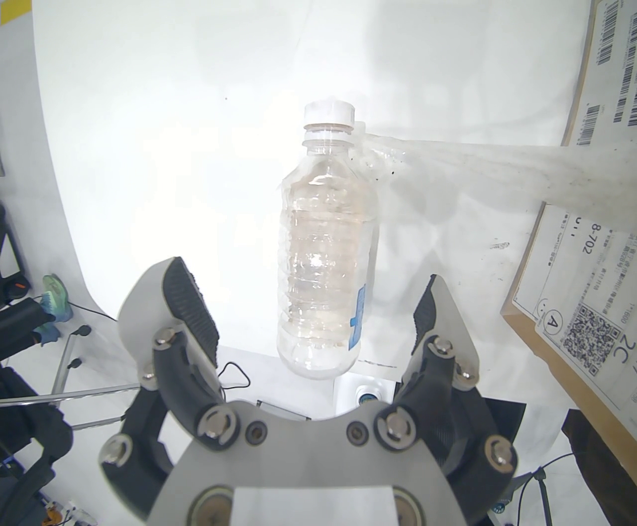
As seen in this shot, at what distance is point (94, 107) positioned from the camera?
0.660 ft

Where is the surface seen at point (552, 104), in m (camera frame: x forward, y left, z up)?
(0.133, -0.153, 0.101)

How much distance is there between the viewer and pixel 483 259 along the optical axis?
17.7cm

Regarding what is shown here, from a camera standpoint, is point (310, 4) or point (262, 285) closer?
point (310, 4)

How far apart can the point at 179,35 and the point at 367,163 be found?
17.2 cm

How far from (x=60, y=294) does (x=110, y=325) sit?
33.4 cm

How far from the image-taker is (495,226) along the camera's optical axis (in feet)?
0.548

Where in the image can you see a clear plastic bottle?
(323, 248)

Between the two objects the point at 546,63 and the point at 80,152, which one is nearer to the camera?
the point at 546,63

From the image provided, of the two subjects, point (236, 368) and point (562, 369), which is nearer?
point (562, 369)

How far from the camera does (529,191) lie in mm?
154

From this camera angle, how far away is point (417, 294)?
0.651 feet

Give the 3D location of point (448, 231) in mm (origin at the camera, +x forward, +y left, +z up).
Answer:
(176, -104, 25)

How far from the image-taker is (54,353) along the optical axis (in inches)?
58.10

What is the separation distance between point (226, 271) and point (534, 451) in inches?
35.90

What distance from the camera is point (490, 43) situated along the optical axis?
130mm

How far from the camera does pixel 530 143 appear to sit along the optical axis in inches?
5.67

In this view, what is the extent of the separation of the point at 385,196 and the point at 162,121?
19.4cm
